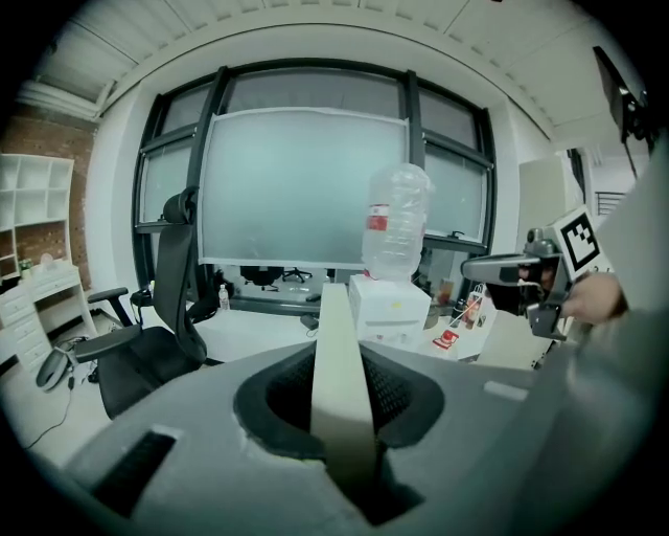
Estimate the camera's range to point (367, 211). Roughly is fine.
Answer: 0.65 m.
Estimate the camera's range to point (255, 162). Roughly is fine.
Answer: 0.98 m.
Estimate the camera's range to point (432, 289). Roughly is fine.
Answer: 1.31 m.
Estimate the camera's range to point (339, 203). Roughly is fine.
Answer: 1.09 m.
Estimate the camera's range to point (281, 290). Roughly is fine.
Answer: 1.32 m.
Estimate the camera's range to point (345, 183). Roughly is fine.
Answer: 1.06 m.
